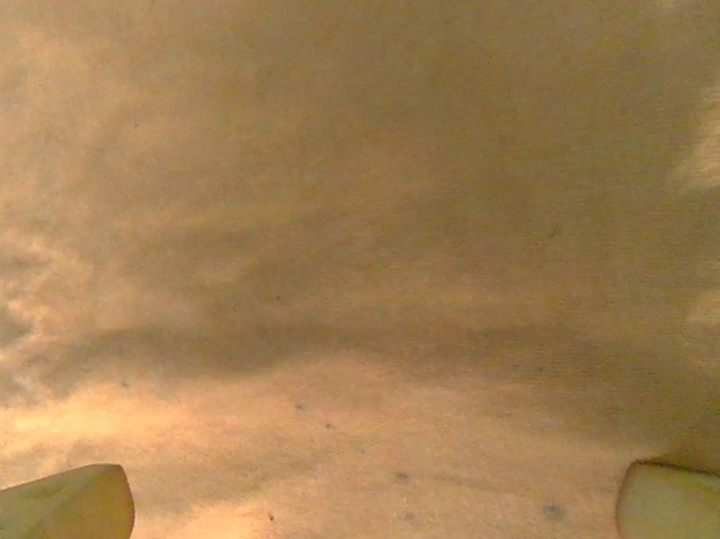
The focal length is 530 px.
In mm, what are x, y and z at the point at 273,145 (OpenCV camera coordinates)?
(-16, -23, 99)

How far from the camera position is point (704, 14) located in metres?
0.071

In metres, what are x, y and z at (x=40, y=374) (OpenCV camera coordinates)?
(-0.084, 0.028, 0.138)

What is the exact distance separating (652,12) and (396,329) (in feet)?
0.205

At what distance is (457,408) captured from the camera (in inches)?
3.80

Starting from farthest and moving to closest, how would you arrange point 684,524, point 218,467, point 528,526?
point 218,467 > point 528,526 > point 684,524

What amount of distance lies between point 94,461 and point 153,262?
2.46 inches

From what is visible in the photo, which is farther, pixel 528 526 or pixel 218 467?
pixel 218 467

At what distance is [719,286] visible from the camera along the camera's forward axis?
0.077 m

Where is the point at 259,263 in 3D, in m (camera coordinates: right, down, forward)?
(-0.020, -0.001, 0.106)

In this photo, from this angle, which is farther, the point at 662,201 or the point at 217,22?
the point at 217,22

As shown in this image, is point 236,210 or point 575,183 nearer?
point 575,183

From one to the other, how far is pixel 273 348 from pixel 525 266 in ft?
0.174

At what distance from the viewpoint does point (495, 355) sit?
92mm

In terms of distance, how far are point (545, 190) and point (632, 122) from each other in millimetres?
15

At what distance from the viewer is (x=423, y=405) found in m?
0.099

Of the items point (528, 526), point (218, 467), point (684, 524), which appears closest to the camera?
point (684, 524)

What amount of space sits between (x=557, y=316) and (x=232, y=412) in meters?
0.072

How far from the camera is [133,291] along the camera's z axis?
0.392 feet

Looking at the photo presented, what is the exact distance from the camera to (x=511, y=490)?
0.316 ft

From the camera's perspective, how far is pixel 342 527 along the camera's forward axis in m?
0.113

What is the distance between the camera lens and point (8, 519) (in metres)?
0.071
